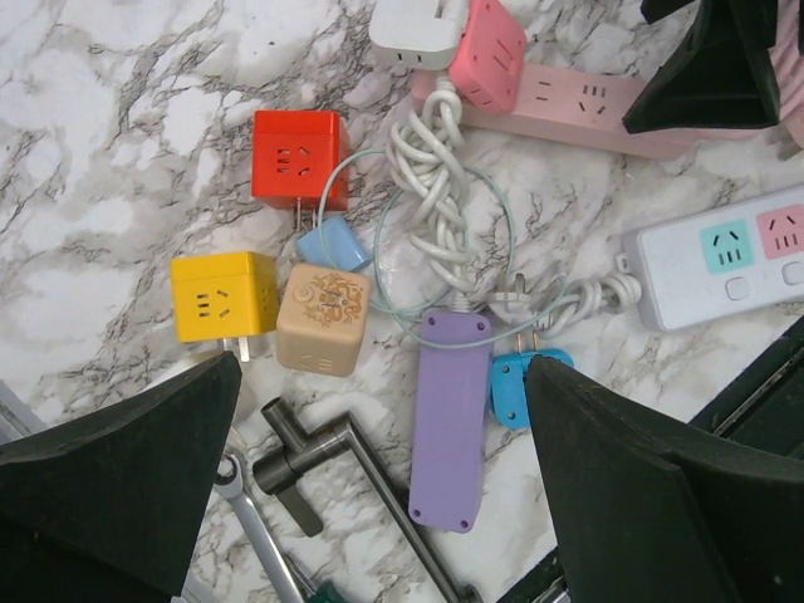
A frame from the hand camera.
(1) Is the gripper to the right or left of the blue cube socket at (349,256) in the image?
Solution: right
(2) i want the blue cube socket at (349,256) where the beige square plug at (324,302) is. how far left/right, up/down and forward/back in camera terms? Answer in mm.
Solution: left 12, down 34, back 39
